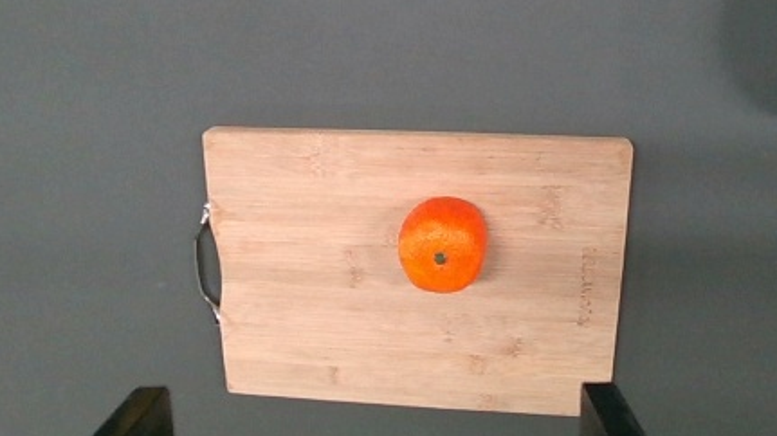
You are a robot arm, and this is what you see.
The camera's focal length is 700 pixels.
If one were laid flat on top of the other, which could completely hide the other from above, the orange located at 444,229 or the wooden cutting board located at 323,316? The wooden cutting board.
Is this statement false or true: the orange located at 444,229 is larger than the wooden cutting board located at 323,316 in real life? False.
